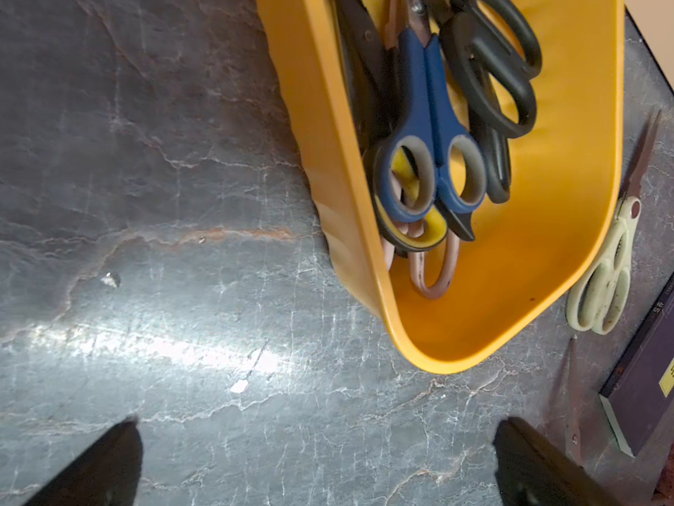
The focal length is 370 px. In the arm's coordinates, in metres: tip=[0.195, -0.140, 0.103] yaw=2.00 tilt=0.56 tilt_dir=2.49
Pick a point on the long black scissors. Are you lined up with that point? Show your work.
Long black scissors: at (480, 51)
Going straight down, the gripper lands at: (223, 303)
Gap right in the image ≈ 0.118 m
Gap up in the image ≈ 0.108 m
Image right, in the arm's axes = (cos(yaw), sin(yaw)) = (cos(2.00), sin(2.00)) = (-0.416, 0.909)
Image up, in the arm's axes = (-sin(yaw), cos(yaw)) = (-0.909, -0.416)
Move = gap right × image right + gap up × image up = 0.118 × (-0.416, 0.909) + 0.108 × (-0.909, -0.416) = (-0.147, 0.062) m
Target = tip + move = (0.195, -0.140) + (-0.147, 0.062) = (0.048, -0.078) m
Distance to move = √((-0.147)² + 0.062²) = 0.160 m
Lined up (within 0.02 m)? 0.160 ≥ 0.02, so no
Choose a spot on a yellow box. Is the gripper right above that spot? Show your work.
Yellow box: at (538, 234)
Going straight down, the gripper lands at: (223, 303)
Gap right in the image ≈ 0.182 m
Gap up in the image ≈ 0.017 m
Image right, in the arm's axes = (cos(yaw), sin(yaw)) = (cos(2.00), sin(2.00)) = (-0.416, 0.909)
Image up, in the arm's axes = (-sin(yaw), cos(yaw)) = (-0.909, -0.416)
Move = gap right × image right + gap up × image up = 0.182 × (-0.416, 0.909) + 0.017 × (-0.909, -0.416) = (-0.091, 0.158) m
Target = tip + move = (0.195, -0.140) + (-0.091, 0.158) = (0.104, 0.018) m
Distance to move = √((-0.091)² + 0.158²) = 0.182 m
Lined up (within 0.02 m)? 0.182 ≥ 0.02, so no
